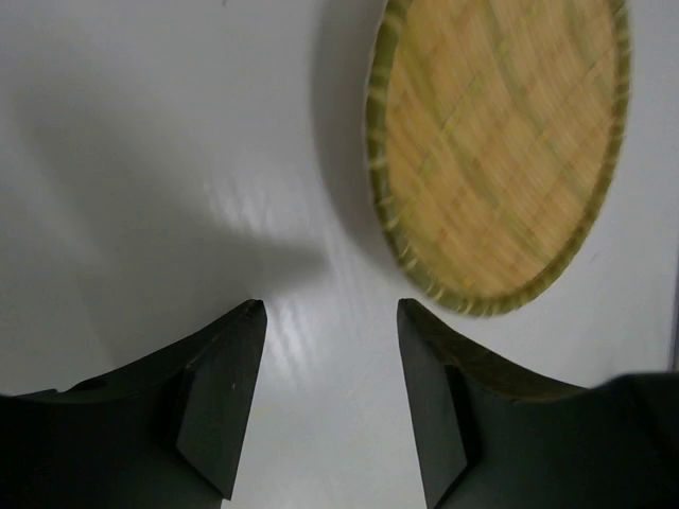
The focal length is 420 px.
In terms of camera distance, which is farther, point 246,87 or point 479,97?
point 479,97

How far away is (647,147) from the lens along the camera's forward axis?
30.0 cm

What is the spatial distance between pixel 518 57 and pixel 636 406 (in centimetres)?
19.0

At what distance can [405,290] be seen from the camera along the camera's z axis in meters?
0.190

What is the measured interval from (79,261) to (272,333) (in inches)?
2.67

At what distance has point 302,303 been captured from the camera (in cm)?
16.0

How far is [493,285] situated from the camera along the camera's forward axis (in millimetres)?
199

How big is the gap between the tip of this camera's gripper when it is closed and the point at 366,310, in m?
0.035

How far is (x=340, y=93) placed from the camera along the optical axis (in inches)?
5.88

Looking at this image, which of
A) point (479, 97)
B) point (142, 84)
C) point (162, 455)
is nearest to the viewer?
point (162, 455)

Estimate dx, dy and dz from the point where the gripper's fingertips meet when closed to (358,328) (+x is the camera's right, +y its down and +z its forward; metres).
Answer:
(0.013, 0.013, 0.029)

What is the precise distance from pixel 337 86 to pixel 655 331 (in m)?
0.417

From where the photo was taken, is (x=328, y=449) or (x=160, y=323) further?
(x=328, y=449)

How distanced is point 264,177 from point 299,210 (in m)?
0.018

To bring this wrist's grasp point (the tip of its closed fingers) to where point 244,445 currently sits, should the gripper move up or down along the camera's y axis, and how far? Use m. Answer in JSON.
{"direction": "down", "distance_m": 0.055}

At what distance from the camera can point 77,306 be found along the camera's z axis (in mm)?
117

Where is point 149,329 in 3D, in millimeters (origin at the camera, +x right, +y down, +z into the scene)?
(-61, 22, 129)

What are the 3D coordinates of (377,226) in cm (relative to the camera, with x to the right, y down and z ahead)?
(1.4, -1.4, 17.2)

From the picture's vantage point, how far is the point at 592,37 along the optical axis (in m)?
0.203

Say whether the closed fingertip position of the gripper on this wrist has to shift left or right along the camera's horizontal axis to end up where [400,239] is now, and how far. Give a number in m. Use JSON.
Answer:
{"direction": "right", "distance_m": 0.027}

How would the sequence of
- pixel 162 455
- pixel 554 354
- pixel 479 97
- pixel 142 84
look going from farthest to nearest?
1. pixel 554 354
2. pixel 479 97
3. pixel 142 84
4. pixel 162 455

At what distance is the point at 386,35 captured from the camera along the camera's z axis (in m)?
0.130

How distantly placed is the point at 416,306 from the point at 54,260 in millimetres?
104

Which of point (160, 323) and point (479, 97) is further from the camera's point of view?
point (479, 97)

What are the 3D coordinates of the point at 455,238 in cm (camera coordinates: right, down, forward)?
(5.0, -1.0, 18.3)

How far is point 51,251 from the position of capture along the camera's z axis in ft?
0.362

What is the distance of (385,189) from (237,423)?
8.7 cm
